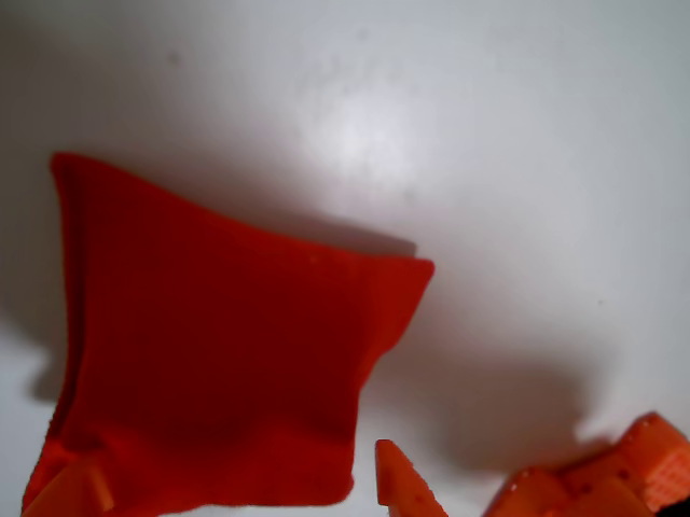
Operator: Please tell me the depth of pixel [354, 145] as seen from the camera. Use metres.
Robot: ~0.106 meters
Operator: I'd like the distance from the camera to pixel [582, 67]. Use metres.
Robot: ~0.111 meters
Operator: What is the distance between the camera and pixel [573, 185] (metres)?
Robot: ~0.129 meters
